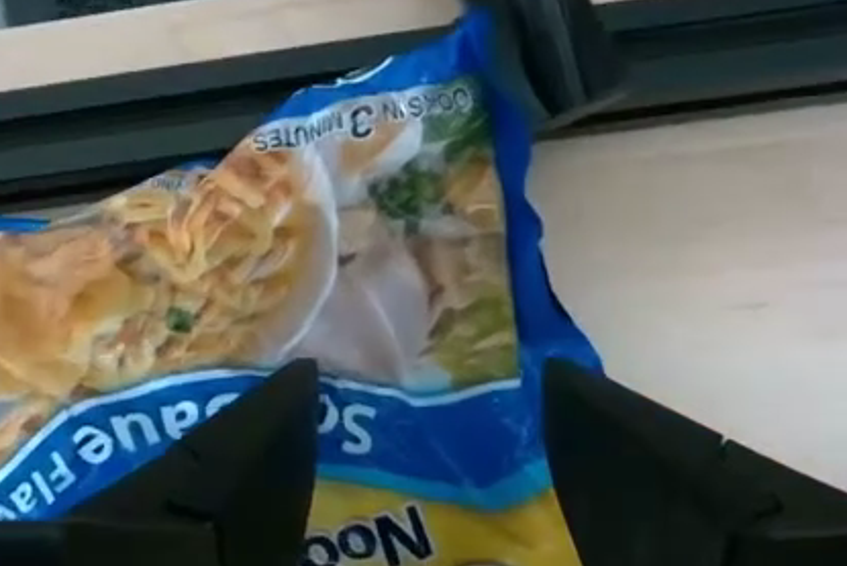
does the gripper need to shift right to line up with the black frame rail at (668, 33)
yes
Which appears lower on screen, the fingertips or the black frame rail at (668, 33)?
The fingertips are lower in the shot.
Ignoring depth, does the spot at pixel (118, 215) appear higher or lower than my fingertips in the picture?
The spot at pixel (118, 215) is higher in the picture.
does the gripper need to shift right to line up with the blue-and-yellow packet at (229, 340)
no
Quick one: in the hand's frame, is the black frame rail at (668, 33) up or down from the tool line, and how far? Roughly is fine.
The gripper should go 6cm up.
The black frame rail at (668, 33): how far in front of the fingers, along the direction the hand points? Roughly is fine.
4cm ahead.
